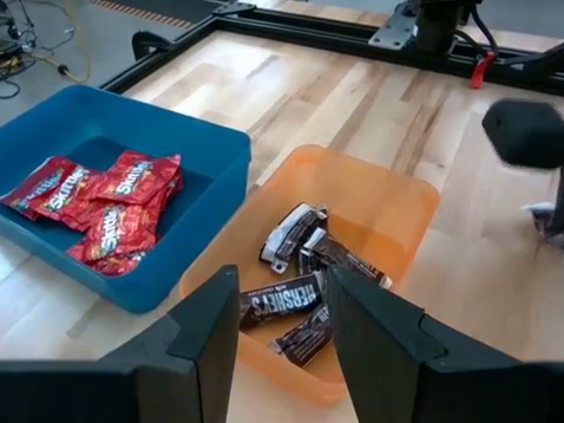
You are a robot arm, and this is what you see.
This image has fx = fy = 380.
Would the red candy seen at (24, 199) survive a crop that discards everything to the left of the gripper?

No.

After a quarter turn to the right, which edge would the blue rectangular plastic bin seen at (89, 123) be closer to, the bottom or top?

Top.

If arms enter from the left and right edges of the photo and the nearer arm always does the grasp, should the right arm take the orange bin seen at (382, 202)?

Yes.

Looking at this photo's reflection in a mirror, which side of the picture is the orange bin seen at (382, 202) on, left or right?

Left.

